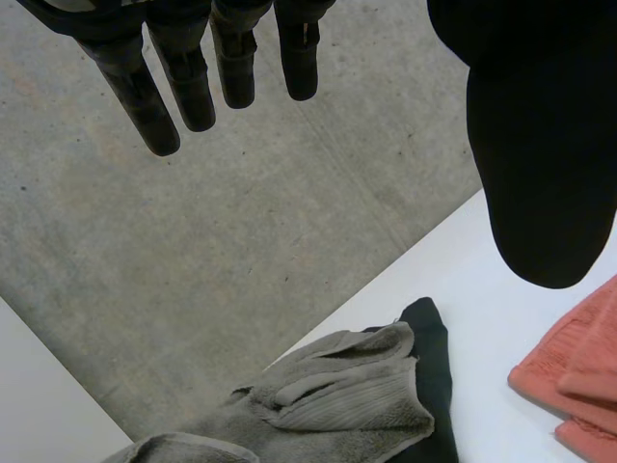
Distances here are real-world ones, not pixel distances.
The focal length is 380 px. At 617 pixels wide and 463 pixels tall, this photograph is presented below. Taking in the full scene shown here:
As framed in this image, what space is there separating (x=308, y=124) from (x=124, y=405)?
0.564 meters

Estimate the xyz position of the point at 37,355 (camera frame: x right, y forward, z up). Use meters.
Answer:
(-0.408, 0.562, -0.181)

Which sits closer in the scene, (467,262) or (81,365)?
(467,262)

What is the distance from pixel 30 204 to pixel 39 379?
0.867 ft

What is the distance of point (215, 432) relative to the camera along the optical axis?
360mm

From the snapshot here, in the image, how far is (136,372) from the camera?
0.618 m

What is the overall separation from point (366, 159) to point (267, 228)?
0.220 m

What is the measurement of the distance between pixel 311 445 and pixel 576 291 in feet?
0.872

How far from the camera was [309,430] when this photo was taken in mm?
344

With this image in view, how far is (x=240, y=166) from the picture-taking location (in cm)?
64.5

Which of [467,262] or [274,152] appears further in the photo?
[274,152]

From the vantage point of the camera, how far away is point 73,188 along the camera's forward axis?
594mm

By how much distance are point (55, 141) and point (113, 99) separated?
4.32 inches

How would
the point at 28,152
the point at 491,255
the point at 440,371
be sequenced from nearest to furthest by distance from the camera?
the point at 440,371 → the point at 491,255 → the point at 28,152

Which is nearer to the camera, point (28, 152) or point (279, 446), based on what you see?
point (279, 446)

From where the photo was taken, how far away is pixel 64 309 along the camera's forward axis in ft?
1.951

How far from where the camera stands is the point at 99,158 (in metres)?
0.600

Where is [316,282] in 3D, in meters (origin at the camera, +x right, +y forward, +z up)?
(0.013, 0.676, -0.084)

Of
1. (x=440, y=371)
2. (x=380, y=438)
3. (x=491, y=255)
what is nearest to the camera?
(x=380, y=438)

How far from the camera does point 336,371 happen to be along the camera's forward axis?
1.251 feet

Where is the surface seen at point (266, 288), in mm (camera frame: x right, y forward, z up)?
(-74, 658, -94)

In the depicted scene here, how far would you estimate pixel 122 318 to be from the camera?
61.2cm

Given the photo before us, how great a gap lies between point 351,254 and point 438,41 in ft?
1.444
